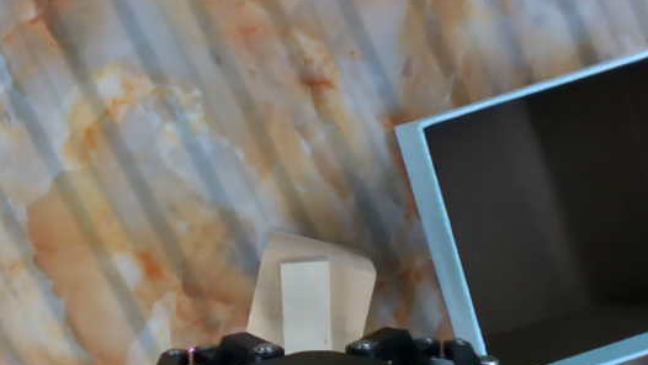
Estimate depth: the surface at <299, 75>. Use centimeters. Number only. 33.4
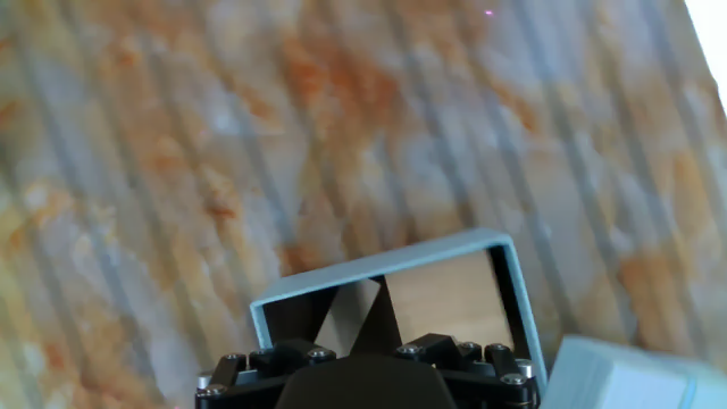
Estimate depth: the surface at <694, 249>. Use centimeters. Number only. 34.1
